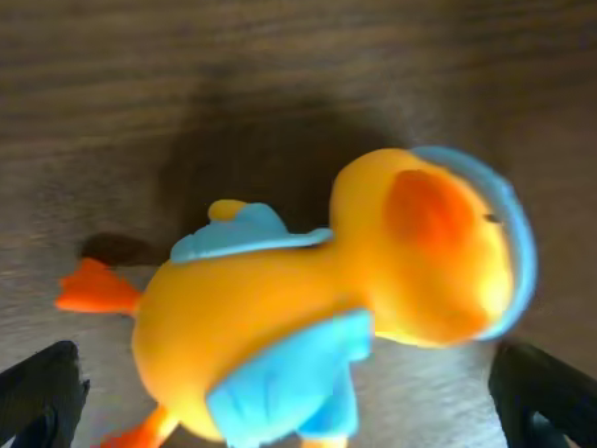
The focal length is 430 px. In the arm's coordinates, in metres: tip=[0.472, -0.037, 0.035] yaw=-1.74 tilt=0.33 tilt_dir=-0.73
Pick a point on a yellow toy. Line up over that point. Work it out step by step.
Yellow toy: pixel (268, 301)
Going straight down, the gripper lands at: (286, 362)
Error right in the image ≈ -0.004 m
Error up in the image ≈ 0.014 m
Image right, in the arm's axes = (cos(yaw), sin(yaw)) = (cos(-1.74), sin(-1.74)) = (-0.168, -0.986)
Image up, in the arm's axes = (-sin(yaw), cos(yaw)) = (0.986, -0.168)
Move = error right × image right + error up × image up = -0.004 × (-0.168, -0.986) + 0.014 × (0.986, -0.168) = (0.014, 0.002) m
New position = tip + move = (0.472, -0.037) + (0.014, 0.002) = (0.486, -0.035) m
Distance to move = √(0.014² + 0.002²) = 0.014 m
Lined up to begin with (within 0.02 m)? 0.014 < 0.02, so yes
